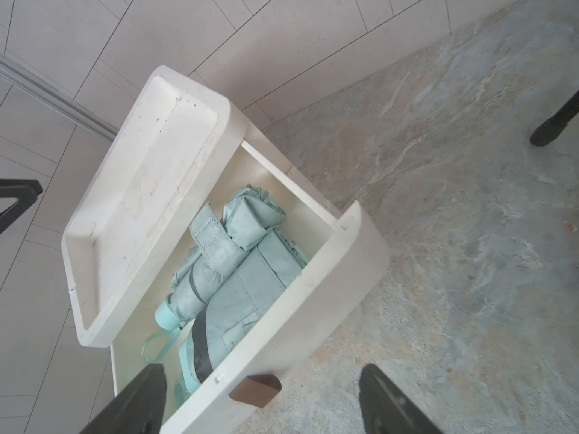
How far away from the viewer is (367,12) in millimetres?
409

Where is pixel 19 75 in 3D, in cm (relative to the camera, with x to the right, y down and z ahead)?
(-59.4, -29.1, 49.9)

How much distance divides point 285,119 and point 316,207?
1.555 ft

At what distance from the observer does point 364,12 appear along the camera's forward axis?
40.9 centimetres

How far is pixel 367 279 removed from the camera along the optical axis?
180 mm

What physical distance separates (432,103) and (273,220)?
0.32m

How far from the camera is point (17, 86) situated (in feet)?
1.67

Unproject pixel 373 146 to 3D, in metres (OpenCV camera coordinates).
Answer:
(0.131, -0.104, 0.429)

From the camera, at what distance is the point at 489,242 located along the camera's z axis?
29.9 cm

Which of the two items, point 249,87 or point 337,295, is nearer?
point 337,295

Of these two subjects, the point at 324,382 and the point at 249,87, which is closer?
the point at 324,382

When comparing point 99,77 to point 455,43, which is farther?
point 99,77

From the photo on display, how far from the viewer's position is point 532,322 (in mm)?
259

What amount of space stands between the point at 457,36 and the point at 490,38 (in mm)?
45

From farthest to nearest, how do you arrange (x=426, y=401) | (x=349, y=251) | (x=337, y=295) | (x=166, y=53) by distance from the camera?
1. (x=166, y=53)
2. (x=426, y=401)
3. (x=337, y=295)
4. (x=349, y=251)

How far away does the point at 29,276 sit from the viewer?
491 millimetres

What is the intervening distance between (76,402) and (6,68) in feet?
2.36

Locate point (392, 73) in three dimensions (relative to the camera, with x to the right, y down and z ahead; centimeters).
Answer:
(16.9, -22.4, 46.0)

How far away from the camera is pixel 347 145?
45.8cm

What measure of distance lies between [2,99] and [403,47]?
31.72 inches

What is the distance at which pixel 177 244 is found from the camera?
0.23 metres

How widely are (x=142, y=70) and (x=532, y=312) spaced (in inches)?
26.90

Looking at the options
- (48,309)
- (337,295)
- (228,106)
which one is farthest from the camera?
(48,309)
